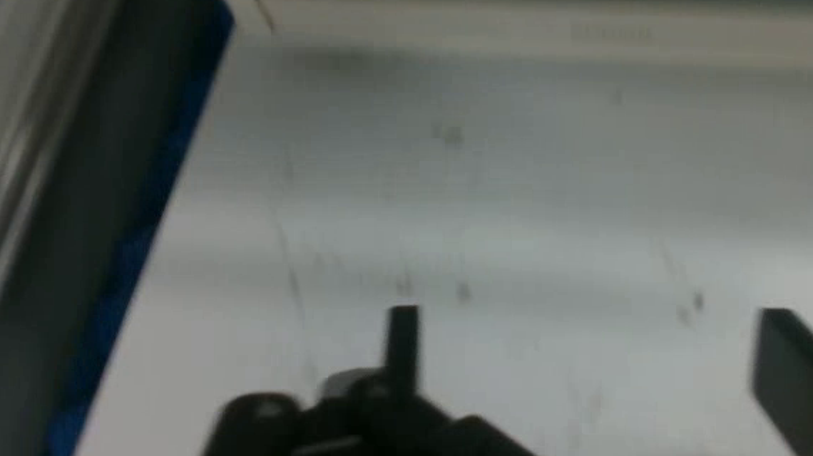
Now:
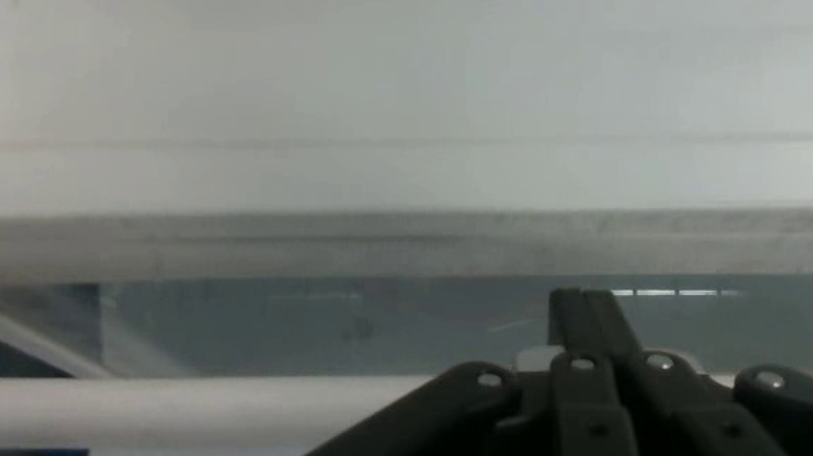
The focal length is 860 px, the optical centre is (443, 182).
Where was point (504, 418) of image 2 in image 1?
moved
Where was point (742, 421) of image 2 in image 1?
on the gripper
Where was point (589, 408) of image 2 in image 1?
on the gripper
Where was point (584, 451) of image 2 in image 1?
on the gripper
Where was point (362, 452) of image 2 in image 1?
on the gripper
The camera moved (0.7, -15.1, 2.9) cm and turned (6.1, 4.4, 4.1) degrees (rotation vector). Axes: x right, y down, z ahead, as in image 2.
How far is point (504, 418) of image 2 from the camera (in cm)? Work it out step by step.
Match in image 1: it moved, so can't triangulate
Estimated depth ≈ 12.8 cm
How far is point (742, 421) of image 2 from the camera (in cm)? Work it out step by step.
Match in image 1: it moves with the camera, so can't triangulate
Estimated depth ≈ 11.3 cm
